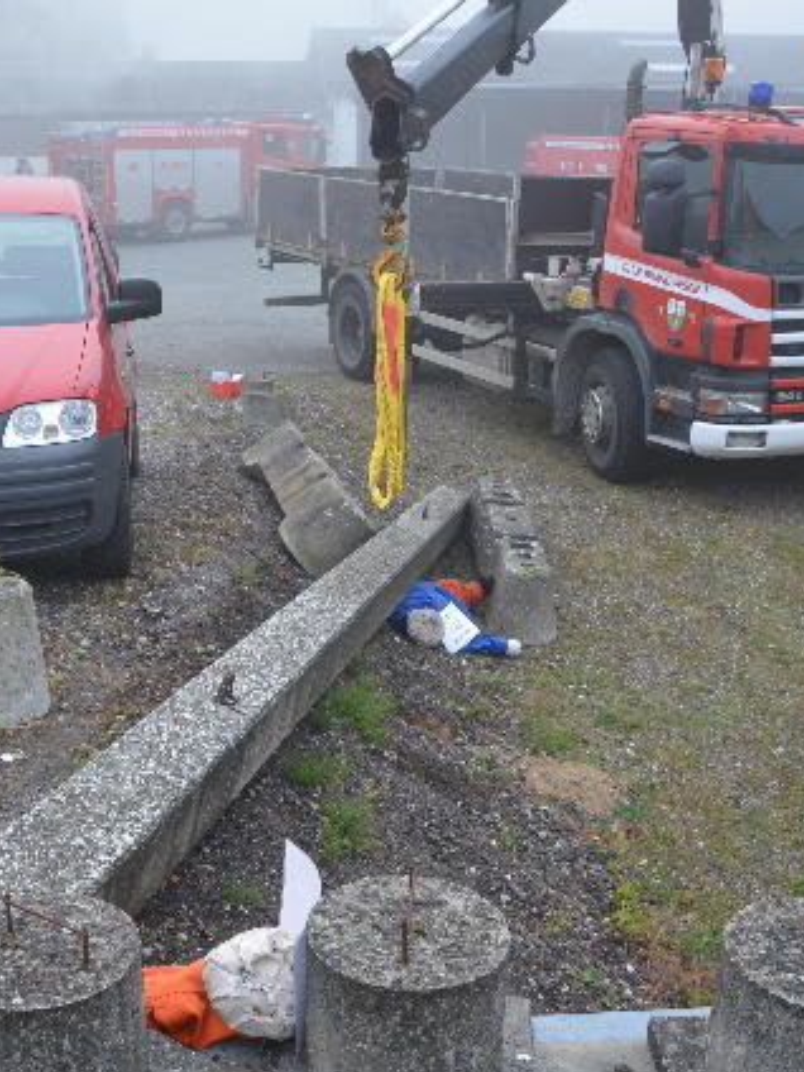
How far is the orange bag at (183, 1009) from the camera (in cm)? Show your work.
Opposite edges: (165, 965), (200, 1049)
Physical span ≈ 25.5 cm
Span in the image = √((200 - 165)² + (1049 - 965)²) = 91 px
Focal length ≈ 1350 px
Depth = focal length · physical span / span in the image = 1350 · 25.5 / 91 = 378.3 cm
